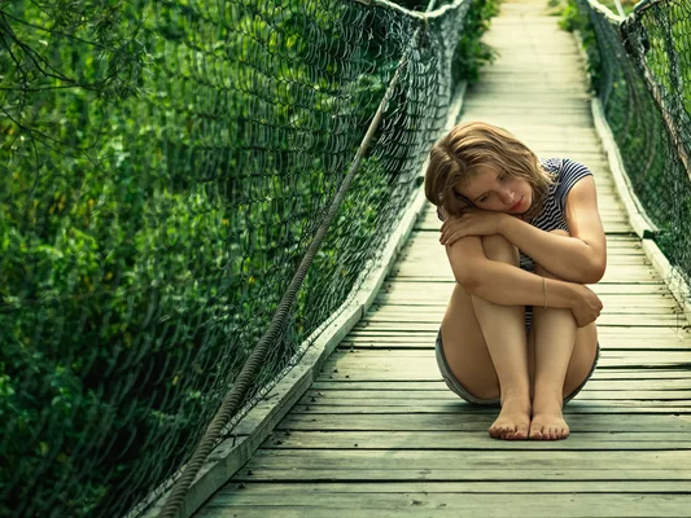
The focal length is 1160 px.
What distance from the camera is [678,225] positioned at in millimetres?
3906

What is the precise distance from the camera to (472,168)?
2.32 meters

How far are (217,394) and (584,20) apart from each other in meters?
8.32

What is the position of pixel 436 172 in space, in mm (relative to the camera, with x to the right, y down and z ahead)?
(184, -175, 2362)

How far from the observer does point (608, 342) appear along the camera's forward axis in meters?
3.28

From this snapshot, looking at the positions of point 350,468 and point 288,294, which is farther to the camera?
point 288,294

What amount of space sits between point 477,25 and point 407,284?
242 inches

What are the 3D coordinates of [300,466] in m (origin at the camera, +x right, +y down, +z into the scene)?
(-0.09, 0.40, 2.21)

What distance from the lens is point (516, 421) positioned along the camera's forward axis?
7.67 feet

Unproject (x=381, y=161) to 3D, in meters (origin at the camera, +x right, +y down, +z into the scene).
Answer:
(0.15, -0.40, 4.78)

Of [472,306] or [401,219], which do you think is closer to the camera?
[472,306]

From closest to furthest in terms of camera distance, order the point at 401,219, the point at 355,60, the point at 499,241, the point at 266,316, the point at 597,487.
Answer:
the point at 597,487 < the point at 499,241 < the point at 266,316 < the point at 355,60 < the point at 401,219

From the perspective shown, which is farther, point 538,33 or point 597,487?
point 538,33

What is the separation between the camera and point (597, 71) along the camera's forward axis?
8.69 m

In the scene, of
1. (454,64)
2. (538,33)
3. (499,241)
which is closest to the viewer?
(499,241)

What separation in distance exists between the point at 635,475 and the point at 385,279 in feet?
7.39

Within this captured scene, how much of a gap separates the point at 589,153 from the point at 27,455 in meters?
4.21

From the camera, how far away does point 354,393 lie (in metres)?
2.78

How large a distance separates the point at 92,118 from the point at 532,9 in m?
8.94

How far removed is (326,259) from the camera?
3.93m

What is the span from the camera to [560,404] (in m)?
2.38

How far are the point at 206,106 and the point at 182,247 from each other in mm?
397

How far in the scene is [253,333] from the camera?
2.93m
